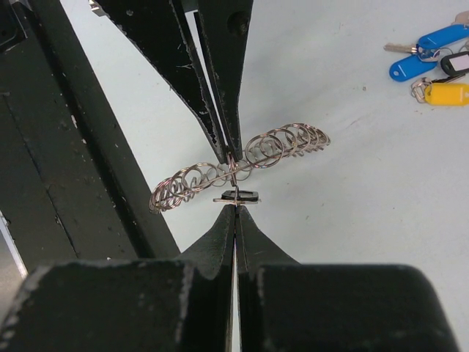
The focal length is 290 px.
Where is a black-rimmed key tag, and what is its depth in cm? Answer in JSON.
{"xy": [455, 64], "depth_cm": 27.5}
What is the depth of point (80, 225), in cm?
30.6
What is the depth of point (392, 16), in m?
0.291
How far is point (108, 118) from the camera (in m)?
0.314
